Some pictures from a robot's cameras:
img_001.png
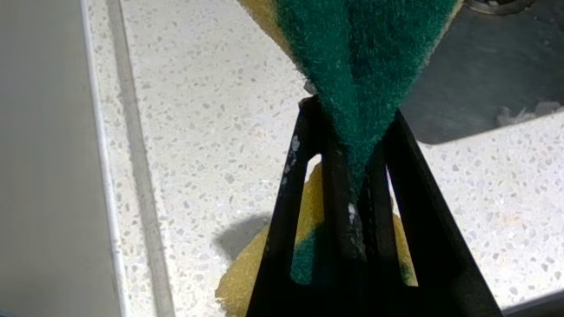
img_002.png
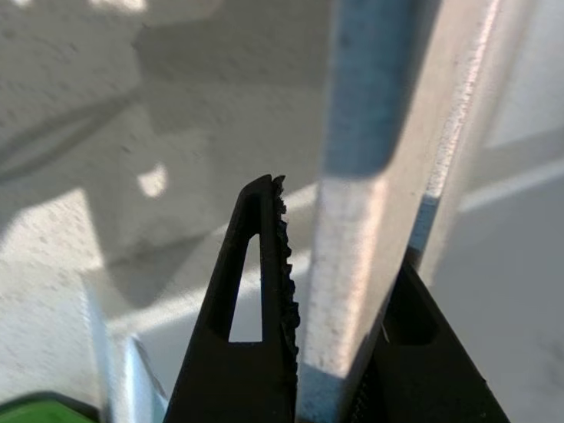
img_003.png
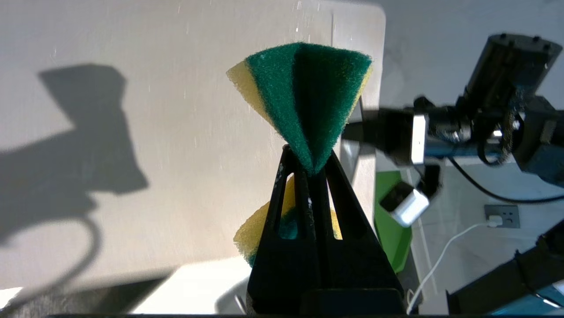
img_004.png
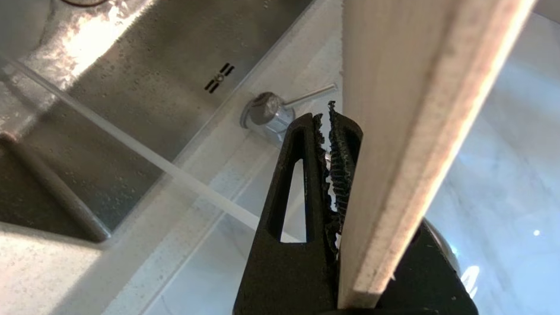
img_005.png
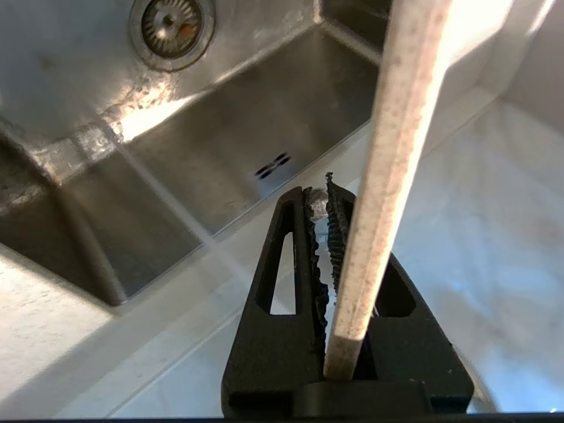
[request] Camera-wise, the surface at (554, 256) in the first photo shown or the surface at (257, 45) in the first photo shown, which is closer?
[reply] The surface at (554, 256) in the first photo shown.
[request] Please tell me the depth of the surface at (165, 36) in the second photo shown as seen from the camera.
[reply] 22.7 cm.
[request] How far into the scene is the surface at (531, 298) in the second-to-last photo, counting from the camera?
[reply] 47.0 cm.
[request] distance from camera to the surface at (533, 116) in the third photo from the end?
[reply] 27.0 cm.
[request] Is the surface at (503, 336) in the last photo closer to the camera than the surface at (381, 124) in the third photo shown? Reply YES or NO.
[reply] NO.
